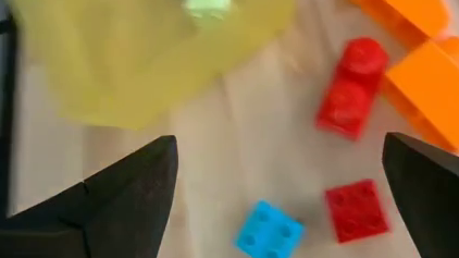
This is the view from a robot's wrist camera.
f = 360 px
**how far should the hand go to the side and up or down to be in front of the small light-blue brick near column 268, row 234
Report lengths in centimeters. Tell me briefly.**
Shift it 0.3 cm left and 9.9 cm down.

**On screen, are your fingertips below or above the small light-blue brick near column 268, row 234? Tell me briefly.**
In the 2D image, the fingertips are above the small light-blue brick near column 268, row 234.

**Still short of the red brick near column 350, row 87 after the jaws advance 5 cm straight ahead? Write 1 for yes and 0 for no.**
1

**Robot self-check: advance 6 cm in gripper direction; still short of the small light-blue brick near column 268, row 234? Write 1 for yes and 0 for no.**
1

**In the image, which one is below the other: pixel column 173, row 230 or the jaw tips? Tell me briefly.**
Pixel column 173, row 230 appears below the jaw tips in the image.

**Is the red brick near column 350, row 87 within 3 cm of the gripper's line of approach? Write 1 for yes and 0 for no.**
0

